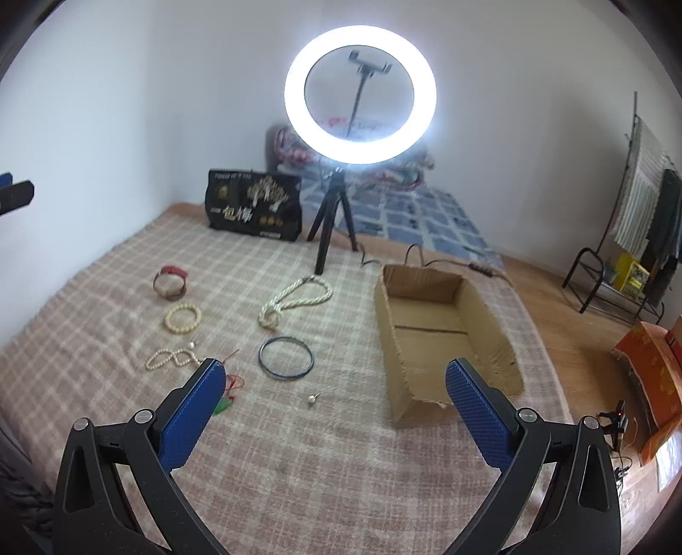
Please tell me the depth of the checked blanket seen at (298, 448) as seen from the camera. Answer in millimetres.
Answer:
The checked blanket seen at (298, 448) sits about 227 millimetres away.
Tell me the distance from the viewpoint to the cardboard box seen at (431, 337). Answer in millimetres.
Answer:
I'd estimate 384 millimetres.
How far is the small pearl earring seen at (313, 399) from me, looking through this camera in millimetres?
Answer:
274 millimetres from the camera.
How far do you reckon the surface at (514, 210) is from the checked blanket seen at (298, 448) in millimetres?
Answer:
~1895 millimetres
